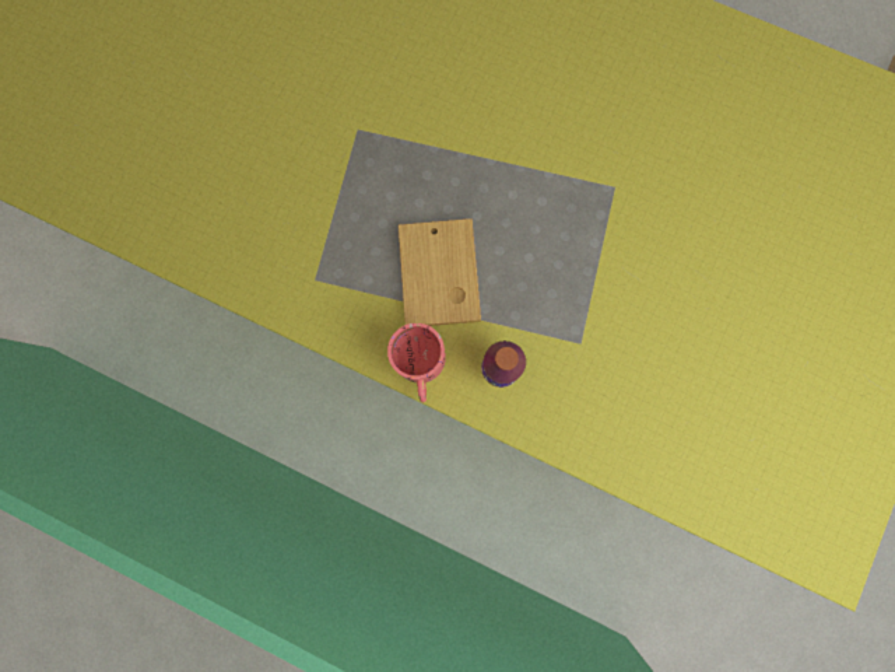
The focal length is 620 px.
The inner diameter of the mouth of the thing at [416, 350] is 7.1 centimeters.
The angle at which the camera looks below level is 81 degrees.
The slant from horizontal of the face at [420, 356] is 0 degrees.
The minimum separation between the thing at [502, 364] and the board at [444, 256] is 4.9 centimeters.
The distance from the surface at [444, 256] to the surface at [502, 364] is 23.1 centimeters.
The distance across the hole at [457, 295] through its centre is 2.7 centimeters.
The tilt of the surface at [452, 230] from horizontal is 0 degrees.
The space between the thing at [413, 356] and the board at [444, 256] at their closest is 1.0 centimeters.
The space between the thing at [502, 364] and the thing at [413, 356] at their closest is 5.5 centimeters.
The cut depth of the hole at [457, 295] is 1.0 centimeters.
